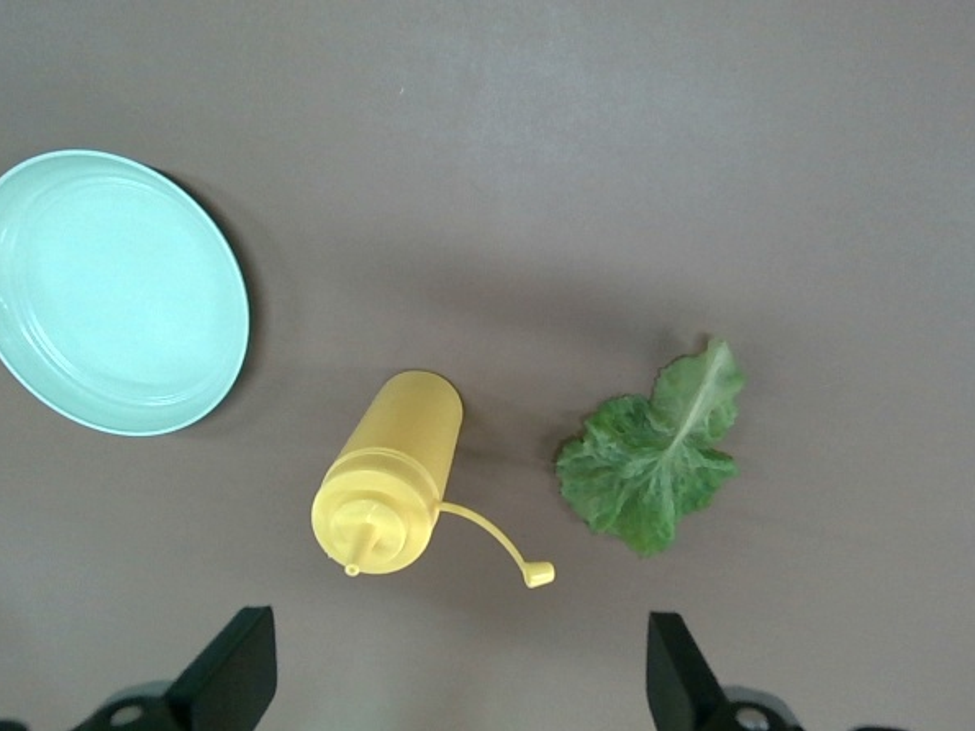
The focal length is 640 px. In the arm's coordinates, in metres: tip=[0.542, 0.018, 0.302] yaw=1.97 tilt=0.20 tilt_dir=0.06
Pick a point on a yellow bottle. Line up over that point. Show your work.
Yellow bottle: at (379, 503)
Spot straight below the gripper: (517, 351)
Gap right in the image ≈ -0.061 m
Gap up in the image ≈ -0.036 m
Image right, in the arm's axes = (cos(yaw), sin(yaw)) = (cos(1.97), sin(1.97)) = (-0.389, 0.921)
Image up, in the arm's axes = (-sin(yaw), cos(yaw)) = (-0.921, -0.389)
Move = gap right · image right + gap up · image up = -0.061 · (-0.389, 0.921) + (-0.036) · (-0.921, -0.389) = (0.057, -0.042) m
New position = tip + move = (0.542, 0.018) + (0.057, -0.042) = (0.599, -0.024) m
Distance to move = √(0.057² + (-0.042)²) = 0.071 m
Lined up before the move (within 0.02 m)? 0.071 ≥ 0.02, so no
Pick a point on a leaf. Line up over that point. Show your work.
Leaf: at (644, 466)
Spot straight below the gripper: (517, 351)
Gap right in the image ≈ 0.092 m
Gap up in the image ≈ -0.080 m
Image right, in the arm's axes = (cos(yaw), sin(yaw)) = (cos(1.97), sin(1.97)) = (-0.389, 0.921)
Image up, in the arm's axes = (-sin(yaw), cos(yaw)) = (-0.921, -0.389)
Move = gap right · image right + gap up · image up = 0.092 · (-0.389, 0.921) + (-0.080) · (-0.921, -0.389) = (0.038, 0.116) m
New position = tip + move = (0.542, 0.018) + (0.038, 0.116) = (0.580, 0.134) m
Distance to move = √(0.038² + 0.116²) = 0.122 m
Lined up before the move (within 0.02 m)? 0.122 ≥ 0.02, so no
